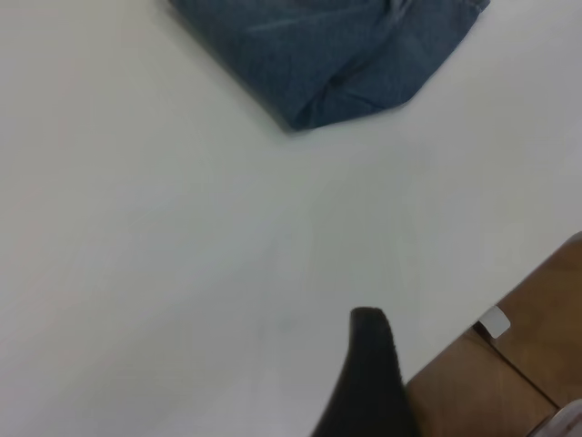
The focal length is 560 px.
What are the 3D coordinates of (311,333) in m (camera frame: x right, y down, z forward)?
(0.011, 0.084, 0.430)

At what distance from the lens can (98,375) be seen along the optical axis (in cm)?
40.9

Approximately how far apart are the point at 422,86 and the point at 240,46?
18.2 centimetres

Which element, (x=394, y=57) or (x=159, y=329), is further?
(x=394, y=57)

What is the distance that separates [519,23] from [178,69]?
36.5 centimetres

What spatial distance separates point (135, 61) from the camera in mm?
557

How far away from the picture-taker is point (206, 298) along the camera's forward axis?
1.445ft

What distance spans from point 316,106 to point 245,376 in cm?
24.9

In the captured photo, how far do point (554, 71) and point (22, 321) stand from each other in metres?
0.543

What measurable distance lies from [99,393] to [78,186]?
0.182 metres

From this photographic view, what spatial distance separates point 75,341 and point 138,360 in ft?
0.166

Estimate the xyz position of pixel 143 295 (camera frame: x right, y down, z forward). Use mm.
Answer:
(-121, 56, 439)

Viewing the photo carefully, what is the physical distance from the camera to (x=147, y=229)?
468 millimetres

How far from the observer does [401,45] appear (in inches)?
21.50

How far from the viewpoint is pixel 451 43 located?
1.871ft

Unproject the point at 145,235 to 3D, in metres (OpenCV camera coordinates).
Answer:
(-0.126, 0.009, 0.465)

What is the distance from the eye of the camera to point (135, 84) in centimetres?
54.4

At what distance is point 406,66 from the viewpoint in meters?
0.543

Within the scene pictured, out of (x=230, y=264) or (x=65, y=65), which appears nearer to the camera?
(x=230, y=264)

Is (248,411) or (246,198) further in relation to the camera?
(246,198)

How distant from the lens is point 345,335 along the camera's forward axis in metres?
0.431
